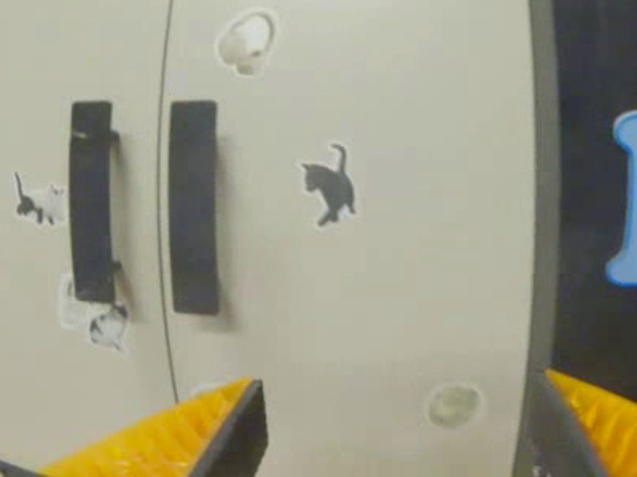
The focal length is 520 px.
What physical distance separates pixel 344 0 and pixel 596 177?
559mm

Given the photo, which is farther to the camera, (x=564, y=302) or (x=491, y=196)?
(x=564, y=302)

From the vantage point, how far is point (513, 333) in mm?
336

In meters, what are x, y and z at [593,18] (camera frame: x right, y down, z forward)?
(0.420, -0.381, 0.634)

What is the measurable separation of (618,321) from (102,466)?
2.769 ft

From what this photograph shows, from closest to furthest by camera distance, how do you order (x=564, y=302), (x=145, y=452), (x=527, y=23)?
1. (x=145, y=452)
2. (x=527, y=23)
3. (x=564, y=302)

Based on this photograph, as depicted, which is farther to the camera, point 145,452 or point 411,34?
point 411,34

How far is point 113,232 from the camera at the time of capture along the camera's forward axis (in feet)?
1.143

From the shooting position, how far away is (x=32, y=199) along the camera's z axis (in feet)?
1.146

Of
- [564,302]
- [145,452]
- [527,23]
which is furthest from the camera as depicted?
[564,302]

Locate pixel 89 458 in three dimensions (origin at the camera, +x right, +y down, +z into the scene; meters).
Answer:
(-0.057, 0.062, 0.105)

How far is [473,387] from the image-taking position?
1.137ft

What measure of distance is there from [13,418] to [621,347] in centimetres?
87.6

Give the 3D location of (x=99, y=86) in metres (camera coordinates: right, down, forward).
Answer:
(-0.164, -0.118, 0.333)

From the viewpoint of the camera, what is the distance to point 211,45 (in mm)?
322

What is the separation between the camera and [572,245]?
2.343 feet

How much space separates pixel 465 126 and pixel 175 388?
0.302 m

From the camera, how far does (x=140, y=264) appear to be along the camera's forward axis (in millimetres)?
351

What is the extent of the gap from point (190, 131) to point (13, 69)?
0.192 m

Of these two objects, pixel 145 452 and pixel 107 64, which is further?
pixel 107 64

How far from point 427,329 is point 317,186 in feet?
0.437

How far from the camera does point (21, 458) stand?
39.5 centimetres

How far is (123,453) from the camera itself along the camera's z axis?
0.361ft
